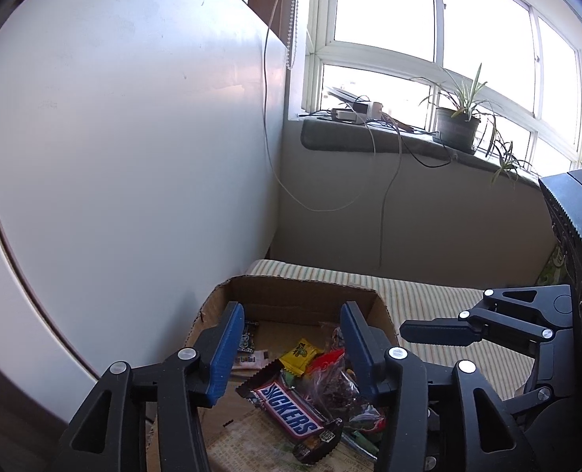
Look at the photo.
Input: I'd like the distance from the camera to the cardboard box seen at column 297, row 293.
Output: 9.7 in.
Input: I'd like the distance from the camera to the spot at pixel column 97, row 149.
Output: 3.7 in.
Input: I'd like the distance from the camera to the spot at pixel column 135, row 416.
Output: 2.0 in.
